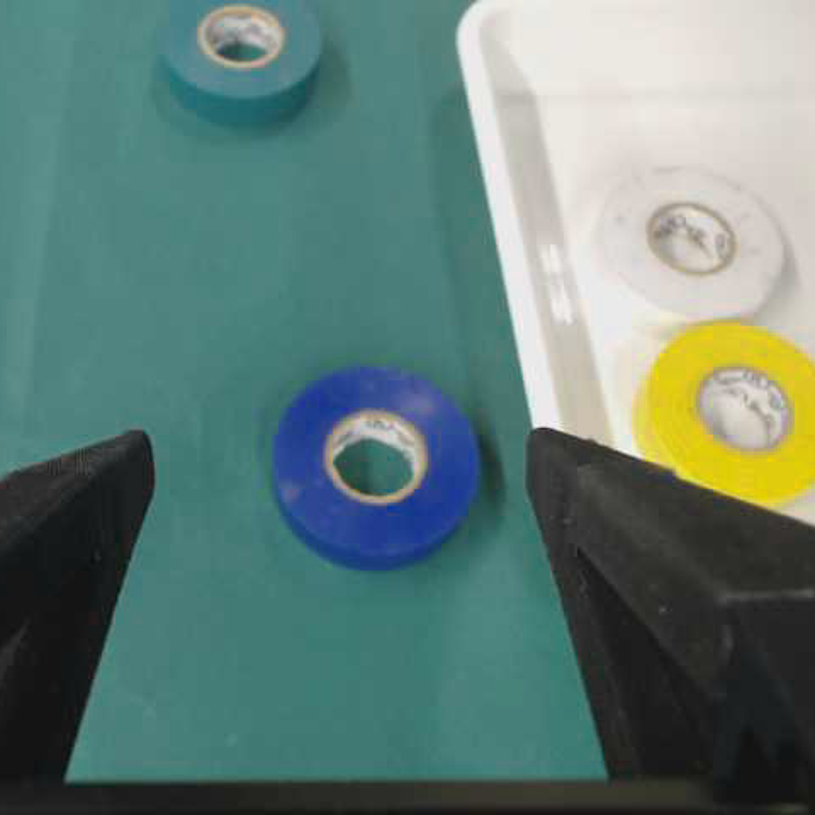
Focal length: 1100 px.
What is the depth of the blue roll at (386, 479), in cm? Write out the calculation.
Physical size ≈ 7.4 cm
Edges: (301, 394), (445, 538)
Apparent size = sqrt((445 - 301)^2 + (538 - 394)^2) = 204 px
Depth = focal length * physical size / apparent size = 1100 * 7.4 / 204 = 39.9 cm
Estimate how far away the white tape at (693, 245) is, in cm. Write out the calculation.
Physical size ≈ 7.4 cm
Edges: (607, 201), (774, 284)
Apparent size = sqrt((774 - 607)^2 + (284 - 201)^2) = 186 px
Depth = focal length * physical size / apparent size = 1100 * 7.4 / 186 = 43.8 cm
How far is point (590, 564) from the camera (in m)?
0.130
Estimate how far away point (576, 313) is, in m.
0.445
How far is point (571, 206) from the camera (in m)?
0.469
